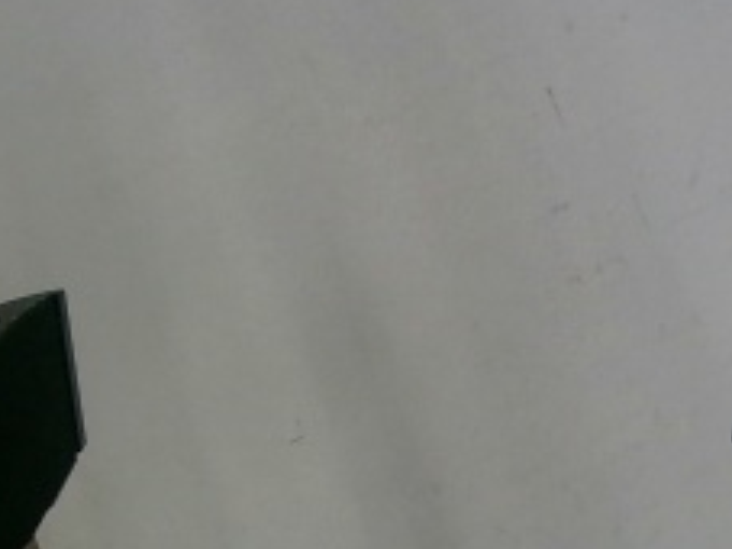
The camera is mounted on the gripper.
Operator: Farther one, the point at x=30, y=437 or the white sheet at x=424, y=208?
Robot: the white sheet at x=424, y=208
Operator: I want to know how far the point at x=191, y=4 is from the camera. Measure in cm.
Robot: 26.5 centimeters
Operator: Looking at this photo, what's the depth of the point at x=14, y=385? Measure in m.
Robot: 0.081 meters
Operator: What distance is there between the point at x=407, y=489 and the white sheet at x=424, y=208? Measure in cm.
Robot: 10.3 centimeters
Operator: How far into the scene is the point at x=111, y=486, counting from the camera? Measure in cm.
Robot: 24.8 centimeters
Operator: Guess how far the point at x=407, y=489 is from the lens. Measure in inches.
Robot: 10.0 inches
